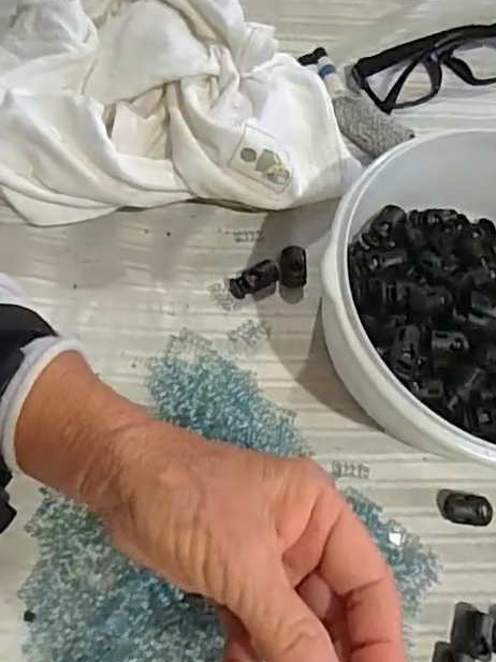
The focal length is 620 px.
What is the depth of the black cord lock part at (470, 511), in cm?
30.3
